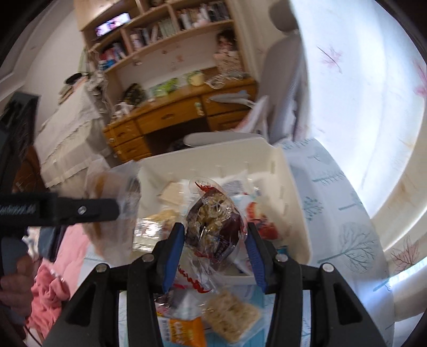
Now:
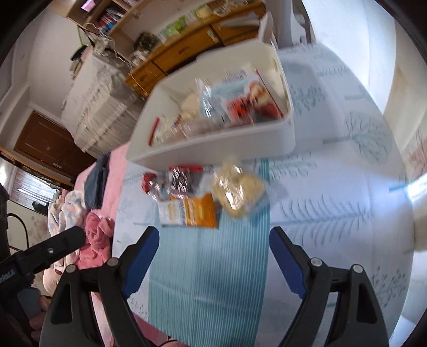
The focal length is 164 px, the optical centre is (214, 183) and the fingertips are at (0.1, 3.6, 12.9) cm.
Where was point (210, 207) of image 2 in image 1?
[200, 331]
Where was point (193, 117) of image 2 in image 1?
[175, 217]
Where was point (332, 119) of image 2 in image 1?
[327, 234]
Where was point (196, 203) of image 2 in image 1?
[185, 327]
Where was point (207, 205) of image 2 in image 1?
[197, 330]
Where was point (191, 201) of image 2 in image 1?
[178, 324]
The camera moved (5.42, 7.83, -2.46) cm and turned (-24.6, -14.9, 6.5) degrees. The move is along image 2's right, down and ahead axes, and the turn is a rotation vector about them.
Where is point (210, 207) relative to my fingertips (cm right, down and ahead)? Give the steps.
Match in image 1: (200, 331)
Lens distortion: significant, but it mostly cancels in the depth
Without the rotation = (200, 331) rotated by (24.6, 14.9, -6.5) degrees = (252, 235)
Parallax in x = 252 − 210 = 42 px
Pixels from centre = 252 − 214 = 38 px
Depth = (focal length × move right − pixels from centre × move ahead) ÷ parallax = (164 × 5.42 − 38 × (-2.46)) ÷ 42 = (888.88 − (-93.48)) ÷ 42 = 982.36 ÷ 42 = 23.4 cm
Right of the camera = (x − centre x) × depth ÷ focal length = (210 − 214) × 23.4 ÷ 164 = -0.6 cm
Down from the camera = (y − centre y) × depth ÷ focal length = (207 − 183) × 23.4 ÷ 164 = 3.4 cm
Offset = (right, down, depth) − fingertips = (-0.6, 3.4, 23.4) − (0.1, 3.6, 12.9) = (-0.7, -0.2, 10.5) cm
Between the fingers? no
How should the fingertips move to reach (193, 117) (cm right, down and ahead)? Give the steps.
Match in image 1: (175, 217)
Lens distortion: too large to triangulate
Estimated depth ≈ 32.6 cm
Right of the camera ≈ -4.5 cm
Down from the camera ≈ -14.2 cm
Offset = (right, down, depth) − fingertips = (-4.5, -14.2, 32.6) − (0.1, 3.6, 12.9) = (-4.6, -17.8, 19.7) cm
Between the fingers? no
